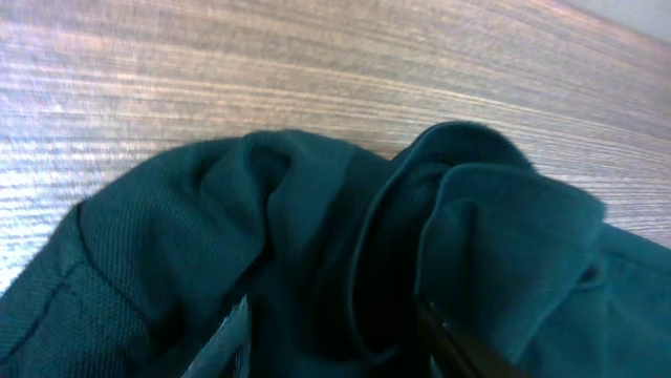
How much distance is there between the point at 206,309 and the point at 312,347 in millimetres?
32

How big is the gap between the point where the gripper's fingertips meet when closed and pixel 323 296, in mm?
5

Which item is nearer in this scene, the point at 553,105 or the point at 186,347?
the point at 186,347

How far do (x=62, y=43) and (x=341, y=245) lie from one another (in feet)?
0.350

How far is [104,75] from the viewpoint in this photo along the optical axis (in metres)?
0.108

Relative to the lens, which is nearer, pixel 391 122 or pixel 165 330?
pixel 165 330

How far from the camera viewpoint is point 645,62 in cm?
29.9

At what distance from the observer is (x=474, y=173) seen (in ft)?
0.384

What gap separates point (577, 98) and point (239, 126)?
23.2cm

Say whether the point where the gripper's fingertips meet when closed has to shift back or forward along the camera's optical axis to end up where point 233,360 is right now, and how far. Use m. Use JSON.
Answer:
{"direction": "back", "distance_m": 0.021}

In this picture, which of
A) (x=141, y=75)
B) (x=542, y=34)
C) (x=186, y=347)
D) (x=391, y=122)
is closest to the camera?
(x=186, y=347)

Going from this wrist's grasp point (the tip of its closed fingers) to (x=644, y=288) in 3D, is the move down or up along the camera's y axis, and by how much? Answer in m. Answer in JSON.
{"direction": "down", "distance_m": 0.024}

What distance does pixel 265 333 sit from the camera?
0.319 feet

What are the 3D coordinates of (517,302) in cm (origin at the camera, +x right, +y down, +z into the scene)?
(5.1, 3.2, 9.6)

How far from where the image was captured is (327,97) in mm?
143

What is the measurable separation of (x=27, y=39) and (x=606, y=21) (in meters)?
0.381

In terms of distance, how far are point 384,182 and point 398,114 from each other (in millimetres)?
58

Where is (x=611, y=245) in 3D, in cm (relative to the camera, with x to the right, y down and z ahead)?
(16.0, 3.2, 19.5)

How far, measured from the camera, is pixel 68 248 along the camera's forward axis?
3.34 inches

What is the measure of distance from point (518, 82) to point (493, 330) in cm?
16.7

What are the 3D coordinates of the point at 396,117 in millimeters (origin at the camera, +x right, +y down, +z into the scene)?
(28, -33, 156)

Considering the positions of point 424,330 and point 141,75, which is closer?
point 424,330

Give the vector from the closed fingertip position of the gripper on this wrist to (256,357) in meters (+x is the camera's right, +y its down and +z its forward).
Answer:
(-0.022, 0.014, 0.001)

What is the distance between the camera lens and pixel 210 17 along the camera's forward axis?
0.129 meters

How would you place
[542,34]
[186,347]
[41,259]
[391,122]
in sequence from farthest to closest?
[542,34]
[391,122]
[41,259]
[186,347]

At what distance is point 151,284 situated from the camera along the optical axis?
0.287ft

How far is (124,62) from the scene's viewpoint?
0.111 m
